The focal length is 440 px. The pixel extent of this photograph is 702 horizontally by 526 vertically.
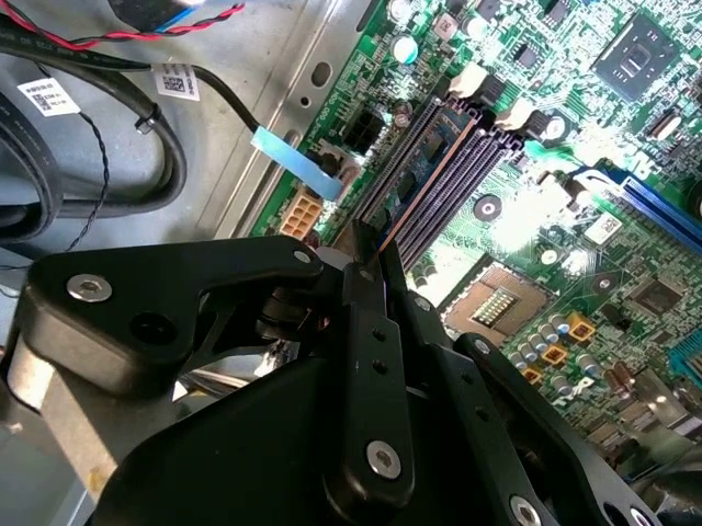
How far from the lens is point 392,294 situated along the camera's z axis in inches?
5.16

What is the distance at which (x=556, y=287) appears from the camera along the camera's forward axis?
0.207 meters

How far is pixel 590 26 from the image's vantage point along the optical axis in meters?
0.148

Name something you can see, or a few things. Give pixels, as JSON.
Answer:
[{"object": "ram", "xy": [422, 180]}]

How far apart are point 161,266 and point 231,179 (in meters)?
0.113

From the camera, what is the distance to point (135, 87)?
0.154 m

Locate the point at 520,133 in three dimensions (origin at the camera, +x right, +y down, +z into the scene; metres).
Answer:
(0.059, -0.045, 0.149)

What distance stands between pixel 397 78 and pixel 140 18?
0.083 meters

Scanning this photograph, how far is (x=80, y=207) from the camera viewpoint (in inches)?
6.89

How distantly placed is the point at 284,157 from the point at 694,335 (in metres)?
0.229

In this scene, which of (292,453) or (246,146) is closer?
(292,453)

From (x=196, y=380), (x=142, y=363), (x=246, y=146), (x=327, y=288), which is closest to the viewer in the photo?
(x=142, y=363)

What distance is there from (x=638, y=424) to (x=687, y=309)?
78mm

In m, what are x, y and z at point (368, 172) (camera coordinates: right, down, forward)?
(0.007, -0.035, 0.172)

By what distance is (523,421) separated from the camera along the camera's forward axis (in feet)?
0.323

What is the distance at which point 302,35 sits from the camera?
159 mm

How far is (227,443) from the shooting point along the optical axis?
2.42 inches

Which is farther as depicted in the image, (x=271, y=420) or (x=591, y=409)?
(x=591, y=409)
